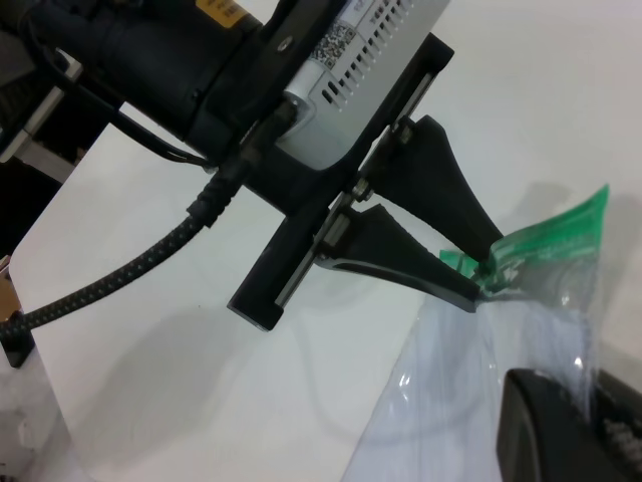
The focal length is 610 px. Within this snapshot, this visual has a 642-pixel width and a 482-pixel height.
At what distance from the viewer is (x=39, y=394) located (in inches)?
45.51

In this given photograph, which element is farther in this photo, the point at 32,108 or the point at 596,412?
the point at 32,108

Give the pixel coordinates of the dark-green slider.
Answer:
[497, 270]

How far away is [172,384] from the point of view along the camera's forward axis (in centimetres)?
51.6

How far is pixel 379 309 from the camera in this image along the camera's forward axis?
417mm

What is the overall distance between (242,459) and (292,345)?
8.7 cm

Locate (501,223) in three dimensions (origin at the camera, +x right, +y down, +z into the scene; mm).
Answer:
(118, -15, 390)

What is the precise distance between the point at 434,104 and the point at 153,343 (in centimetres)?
31.9

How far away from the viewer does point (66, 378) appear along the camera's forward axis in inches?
24.21

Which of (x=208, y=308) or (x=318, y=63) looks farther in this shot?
(x=208, y=308)

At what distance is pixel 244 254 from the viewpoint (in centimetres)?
52.8

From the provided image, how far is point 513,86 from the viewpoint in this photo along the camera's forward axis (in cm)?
42.8

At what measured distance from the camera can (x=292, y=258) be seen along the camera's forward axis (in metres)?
0.226

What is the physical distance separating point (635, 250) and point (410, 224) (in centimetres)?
14.1

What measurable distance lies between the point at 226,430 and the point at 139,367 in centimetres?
13.3

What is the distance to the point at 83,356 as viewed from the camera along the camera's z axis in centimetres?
61.3

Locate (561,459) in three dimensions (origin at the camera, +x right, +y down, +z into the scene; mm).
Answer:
(34, 30, 86)

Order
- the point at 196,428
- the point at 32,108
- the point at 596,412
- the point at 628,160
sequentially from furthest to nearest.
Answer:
the point at 32,108
the point at 196,428
the point at 628,160
the point at 596,412
